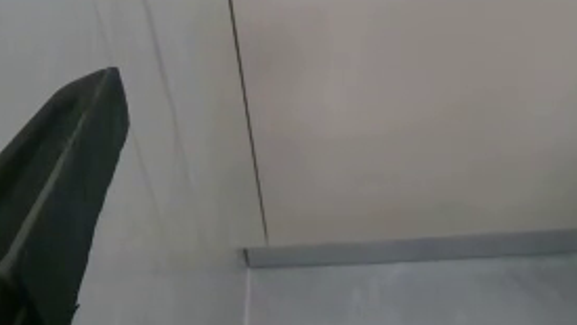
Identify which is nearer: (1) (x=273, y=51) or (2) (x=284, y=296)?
(1) (x=273, y=51)

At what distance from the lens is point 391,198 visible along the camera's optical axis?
29.34 inches

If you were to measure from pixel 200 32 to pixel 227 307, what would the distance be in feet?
0.997

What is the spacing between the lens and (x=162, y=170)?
468mm

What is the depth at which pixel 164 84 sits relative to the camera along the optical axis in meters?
0.468

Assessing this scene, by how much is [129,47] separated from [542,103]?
428 millimetres

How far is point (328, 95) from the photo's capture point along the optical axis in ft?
2.090

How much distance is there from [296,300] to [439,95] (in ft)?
1.133

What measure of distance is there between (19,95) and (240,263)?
23.11 inches

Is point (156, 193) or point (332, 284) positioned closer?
point (156, 193)

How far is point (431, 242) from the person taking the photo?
0.855 meters

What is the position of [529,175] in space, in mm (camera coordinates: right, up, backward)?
(260, -13, -721)

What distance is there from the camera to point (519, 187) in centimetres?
73.8

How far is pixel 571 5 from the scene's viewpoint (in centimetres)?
56.4

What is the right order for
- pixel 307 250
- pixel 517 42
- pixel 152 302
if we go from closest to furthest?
1. pixel 152 302
2. pixel 517 42
3. pixel 307 250

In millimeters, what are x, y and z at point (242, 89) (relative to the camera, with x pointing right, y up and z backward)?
(-41, 68, -627)

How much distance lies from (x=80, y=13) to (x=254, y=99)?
1.104 ft

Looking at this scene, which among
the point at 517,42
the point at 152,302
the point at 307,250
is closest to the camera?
the point at 152,302

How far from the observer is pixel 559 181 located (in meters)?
0.730

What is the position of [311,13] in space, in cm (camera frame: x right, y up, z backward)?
(2.0, 12.7, -57.2)

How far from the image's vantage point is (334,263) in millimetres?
875

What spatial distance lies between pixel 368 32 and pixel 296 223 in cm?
26.6

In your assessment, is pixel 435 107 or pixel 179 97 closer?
pixel 179 97
